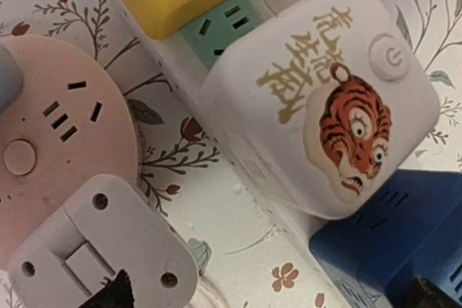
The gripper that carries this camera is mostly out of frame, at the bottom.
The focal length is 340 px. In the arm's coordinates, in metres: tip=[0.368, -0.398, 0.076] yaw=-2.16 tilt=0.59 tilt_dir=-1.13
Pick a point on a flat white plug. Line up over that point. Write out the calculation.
Flat white plug: pixel (102, 249)
Going straight down, the gripper lands at: (222, 241)
Offset right in the picture ≈ -0.052 m
Offset up in the picture ≈ 0.012 m, after correcting for the viewing angle (in raw pixels, the point is below the landing spot)
Picture right, in the arm's axes = (cos(yaw), sin(yaw)) = (cos(-2.16), sin(-2.16)) = (-0.556, -0.831)
Picture up, in the arm's axes = (-sin(yaw), cos(yaw)) = (0.831, -0.556)
Move = offset right * picture right + offset up * picture up = -0.052 * (-0.556, -0.831) + 0.012 * (0.831, -0.556) = (0.039, 0.037) m
Target = tip + move = (0.368, -0.398) + (0.039, 0.037) = (0.407, -0.361) m
Distance to move = sqrt(0.039^2 + 0.037^2) = 0.054 m
Lined up before the move (within 0.02 m)? 0.054 >= 0.02, so no
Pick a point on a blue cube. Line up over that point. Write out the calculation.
Blue cube: pixel (410, 244)
Going straight down, the gripper lands at: (222, 241)
Offset right in the picture ≈ 0.046 m
Offset up in the picture ≈ 0.014 m
Picture right, in the arm's axes = (cos(yaw), sin(yaw)) = (cos(-2.16), sin(-2.16)) = (-0.556, -0.831)
Picture up, in the arm's axes = (-sin(yaw), cos(yaw)) = (0.831, -0.556)
Move = offset right * picture right + offset up * picture up = 0.046 * (-0.556, -0.831) + 0.014 * (0.831, -0.556) = (-0.014, -0.046) m
Target = tip + move = (0.368, -0.398) + (-0.014, -0.046) = (0.354, -0.444) m
Distance to move = sqrt((-0.014)^2 + (-0.046)^2) = 0.048 m
Lined up before the move (within 0.02 m)? 0.048 >= 0.02, so no
